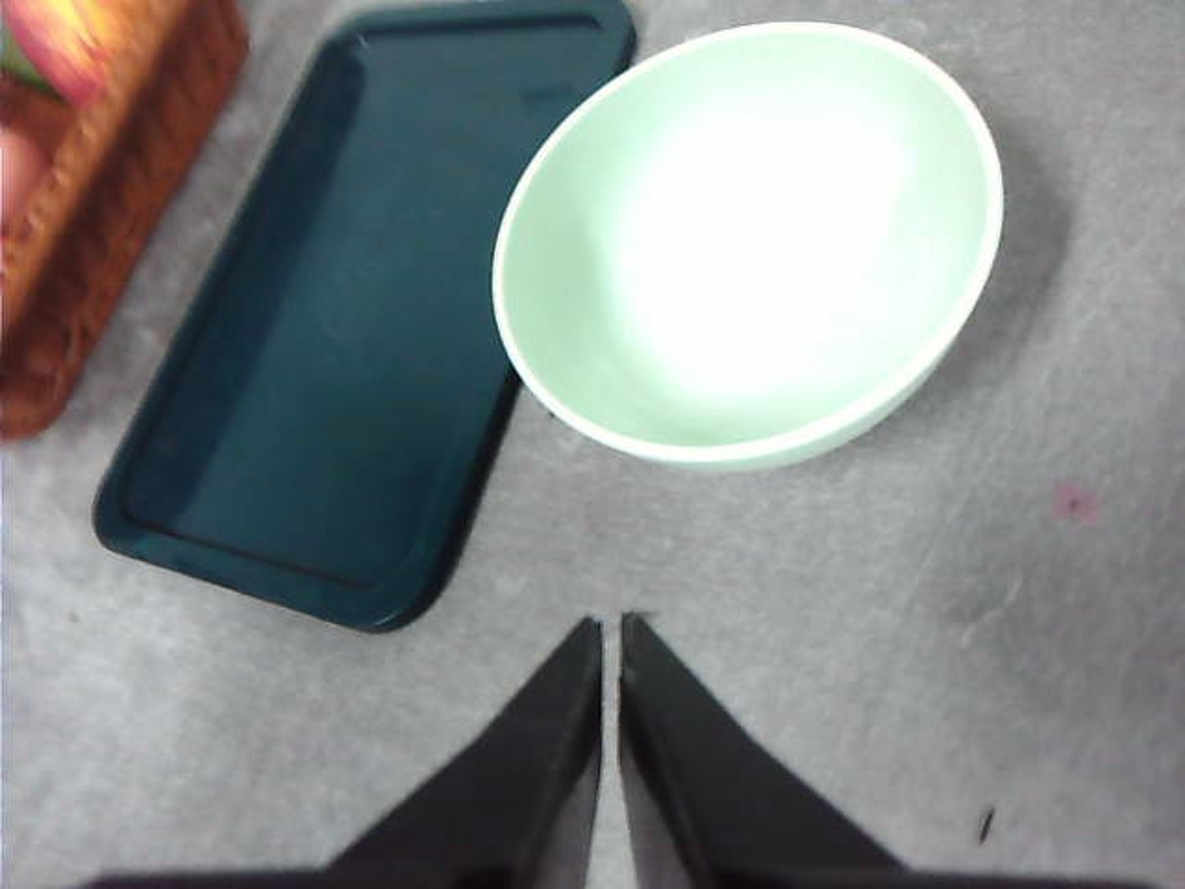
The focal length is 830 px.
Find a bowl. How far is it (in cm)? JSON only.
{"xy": [747, 249], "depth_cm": 29.2}
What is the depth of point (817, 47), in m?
0.250
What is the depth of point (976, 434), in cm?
23.9
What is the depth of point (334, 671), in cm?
28.0
